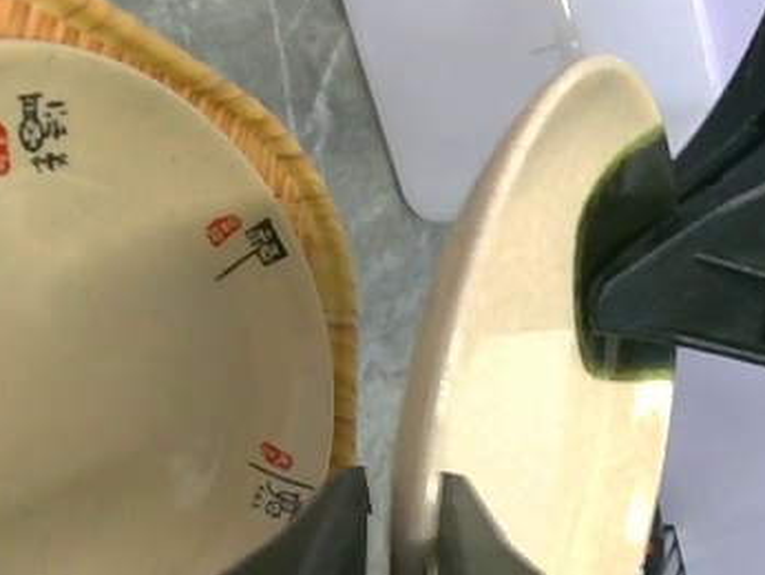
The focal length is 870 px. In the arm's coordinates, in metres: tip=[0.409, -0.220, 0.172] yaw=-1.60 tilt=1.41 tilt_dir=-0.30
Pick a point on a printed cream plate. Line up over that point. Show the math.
Printed cream plate: pixel (38, 357)
Where the gripper would land: (47, 537)
Offset right in the image ≈ -0.011 m
Offset up in the image ≈ 0.040 m
Image right, in the arm's axes = (cos(yaw), sin(yaw)) = (cos(-1.60), sin(-1.60)) = (-0.029, -1.000)
Image up, in the arm's axes = (-sin(yaw), cos(yaw)) = (1.000, -0.029)
Move = offset right × image right + offset up × image up = -0.011 × (-0.029, -1.000) + 0.040 × (1.000, -0.029) = (0.040, 0.010) m
New position = tip + move = (0.409, -0.220) + (0.040, 0.010) = (0.449, -0.210) m
Distance to move = √(0.040² + 0.010²) = 0.041 m
Lined up already (within 0.02 m)? 0.041 ≥ 0.02, so no
